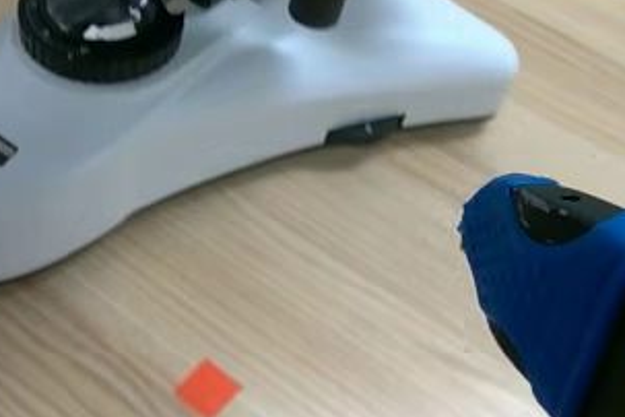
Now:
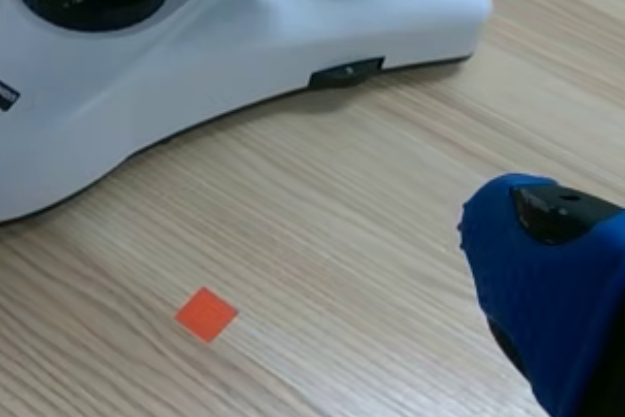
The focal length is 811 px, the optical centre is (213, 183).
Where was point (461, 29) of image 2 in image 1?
[485, 87]
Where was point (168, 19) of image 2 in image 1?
[178, 72]
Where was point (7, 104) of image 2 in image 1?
[3, 158]
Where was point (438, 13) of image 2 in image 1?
[463, 71]
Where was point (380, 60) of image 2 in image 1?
[400, 118]
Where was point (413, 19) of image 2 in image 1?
[437, 77]
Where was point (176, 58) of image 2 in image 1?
[185, 115]
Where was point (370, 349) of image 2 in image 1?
out of view
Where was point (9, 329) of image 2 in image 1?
out of view
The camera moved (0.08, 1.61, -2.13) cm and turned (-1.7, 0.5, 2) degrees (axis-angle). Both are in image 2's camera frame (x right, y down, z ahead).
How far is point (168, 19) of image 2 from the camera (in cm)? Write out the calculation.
In image 1: (178, 72)
Lens distortion: small
With the camera's turn undone = (178, 72) rotated by (1.7, -0.5, -2) degrees = (166, 49)
Parallax in y = 49 − 19 = 30 px
Pixels from centre = 49 − 183 = -134 px
Depth = (focal length × move down − pixels from centre × move ahead) ÷ parallax = (811 × 1.61 − (-134) × (-2.13)) ÷ 30 = (1305.71 − 285.42) ÷ 30 = 1020.29 ÷ 30 = 34.0 cm
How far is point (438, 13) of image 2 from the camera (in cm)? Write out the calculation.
In image 1: (463, 71)
Lens distortion: small
With the camera's turn undone = (463, 71) rotated by (1.7, -0.5, -2) degrees = (452, 38)
Parallax in y = 38 − 13 = 25 px
Pixels from centre = 38 − 183 = -145 px
Depth = (focal length × move down − pixels from centre × move ahead) ÷ parallax = (811 × 1.61 − (-145) × (-2.13)) ÷ 25 = (1305.71 − 308.85) ÷ 25 = 996.86 ÷ 25 = 39.9 cm
